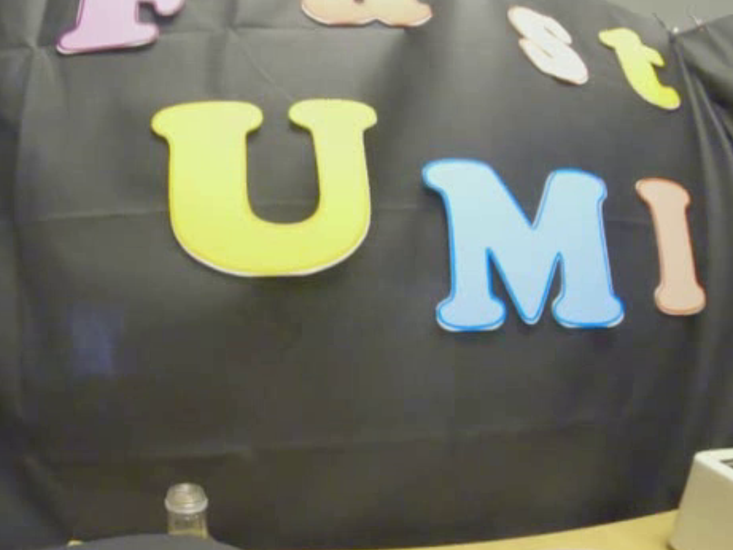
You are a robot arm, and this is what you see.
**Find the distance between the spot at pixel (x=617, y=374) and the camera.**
85.8 cm.

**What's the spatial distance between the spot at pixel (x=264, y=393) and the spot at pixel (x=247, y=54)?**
64.9 cm.

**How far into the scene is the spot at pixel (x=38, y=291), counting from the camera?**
62.7 cm.

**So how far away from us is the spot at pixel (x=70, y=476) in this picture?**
59.8 cm.

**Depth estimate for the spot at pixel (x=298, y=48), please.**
82.8 cm.

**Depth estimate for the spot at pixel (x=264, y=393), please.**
69.9 cm.

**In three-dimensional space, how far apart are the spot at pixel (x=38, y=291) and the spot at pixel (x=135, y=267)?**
15.4 cm.

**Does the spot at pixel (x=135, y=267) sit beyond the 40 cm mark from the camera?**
Yes.

